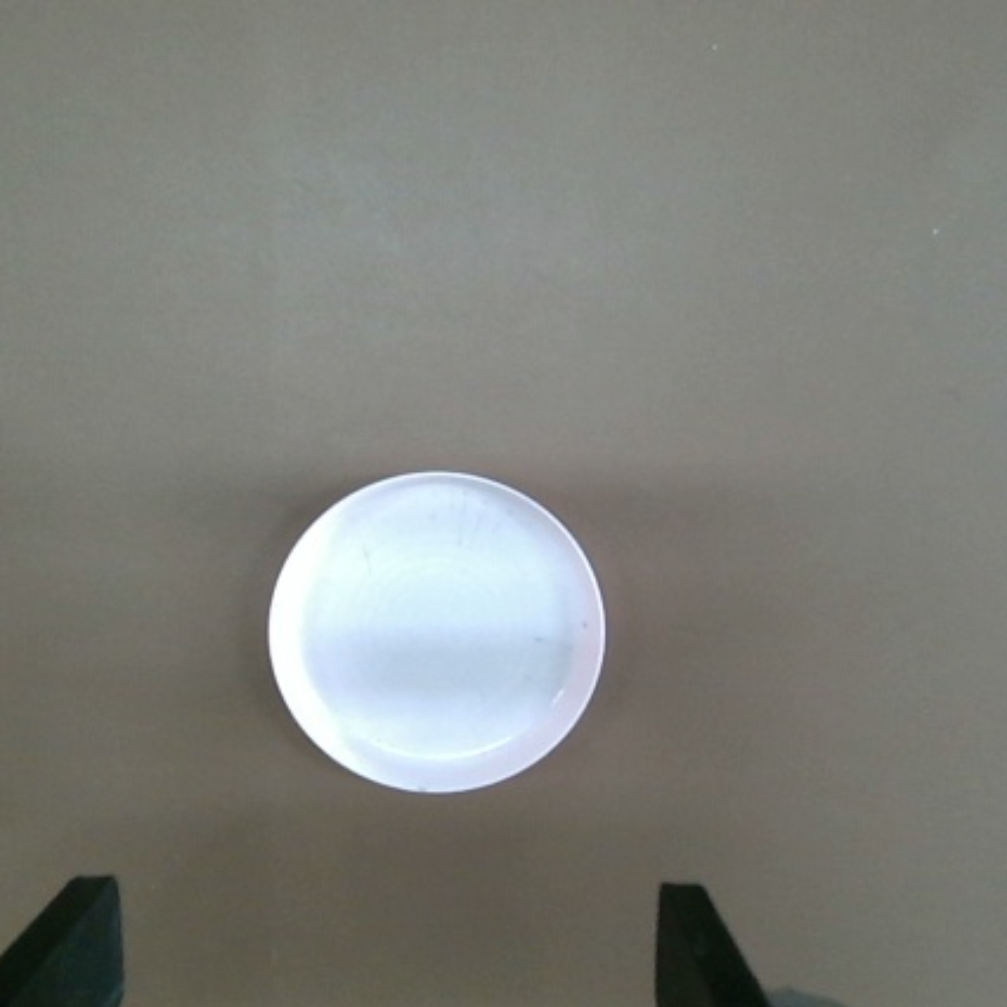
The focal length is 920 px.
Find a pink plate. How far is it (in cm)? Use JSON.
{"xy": [433, 627], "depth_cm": 51.9}
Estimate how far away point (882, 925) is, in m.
0.57
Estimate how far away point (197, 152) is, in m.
0.46
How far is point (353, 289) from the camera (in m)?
0.48
